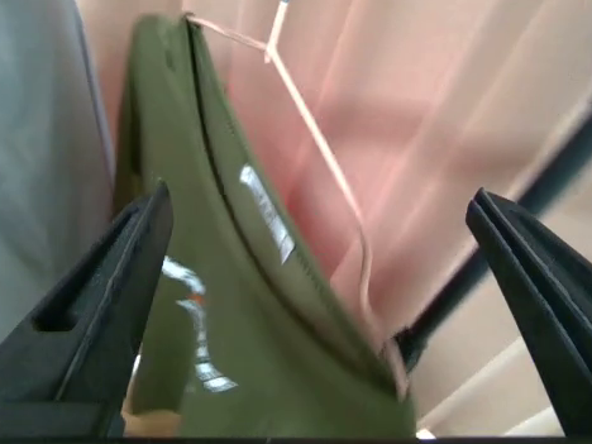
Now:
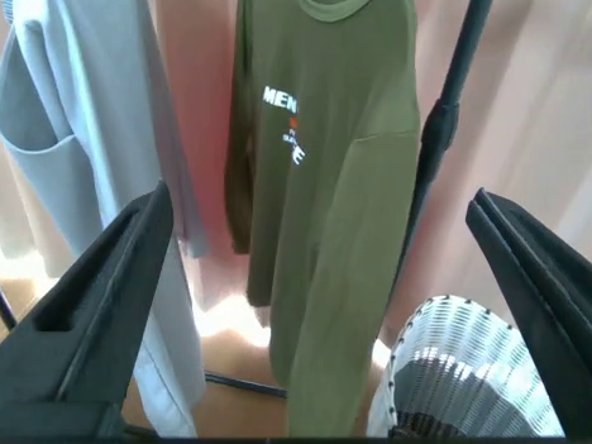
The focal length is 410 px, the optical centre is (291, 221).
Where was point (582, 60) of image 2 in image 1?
[559, 208]
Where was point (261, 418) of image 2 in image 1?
out of view
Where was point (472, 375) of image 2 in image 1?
out of view
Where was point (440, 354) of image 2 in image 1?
out of view
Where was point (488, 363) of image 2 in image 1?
out of view
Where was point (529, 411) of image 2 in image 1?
out of view
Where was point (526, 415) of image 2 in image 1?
out of view
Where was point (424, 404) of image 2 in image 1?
out of view
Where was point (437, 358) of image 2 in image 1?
out of view
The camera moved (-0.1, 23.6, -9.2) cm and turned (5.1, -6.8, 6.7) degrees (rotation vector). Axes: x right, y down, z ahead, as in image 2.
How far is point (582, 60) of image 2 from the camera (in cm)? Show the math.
In image 1: (559, 208)
Lens distortion: small
Corrected for the turn = (559, 208) rotated by (-5.1, 6.8, -6.7) degrees = (632, 208)
Parallax in y = 208 - 60 = 148 px
Pixels from centre = 208 - 221 = -13 px
Depth = (focal length * move down - pixels from centre * move ahead) / parallax = (410 * 23.6 - (-13) * (-9.2)) / 148 = (9676 - 119.6) / 148 = 9556.4 / 148 = 64.6 cm
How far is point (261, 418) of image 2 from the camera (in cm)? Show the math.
In image 1: out of view, so can't triangulate
Depth by eye ~ 92.6 cm
